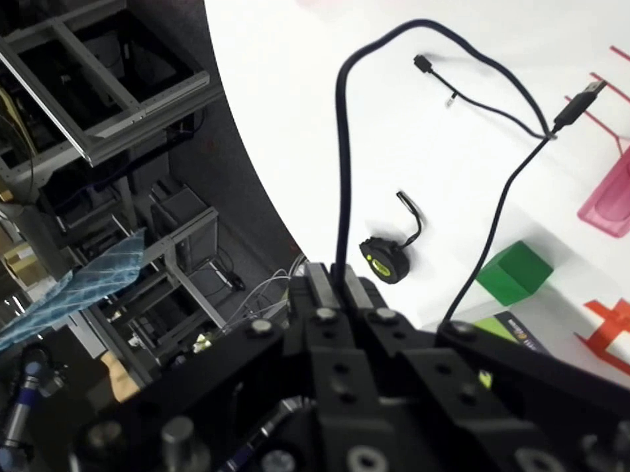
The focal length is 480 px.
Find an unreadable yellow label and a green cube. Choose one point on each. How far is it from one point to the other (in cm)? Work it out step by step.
Unreadable yellow label: at (381, 267), depth ≈ 82.2 cm
Green cube: at (514, 273), depth ≈ 57.3 cm
Difference in the image plane ≈ 8.9 cm
Depth difference = 82.2 - 57.3 = 24.9 cm
Distance = √(difference in the image plane² + depth difference²) = √(8.9² + 24.9²) = 26.4 cm
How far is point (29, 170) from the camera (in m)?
2.59
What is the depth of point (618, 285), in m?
0.52
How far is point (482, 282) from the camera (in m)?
0.62
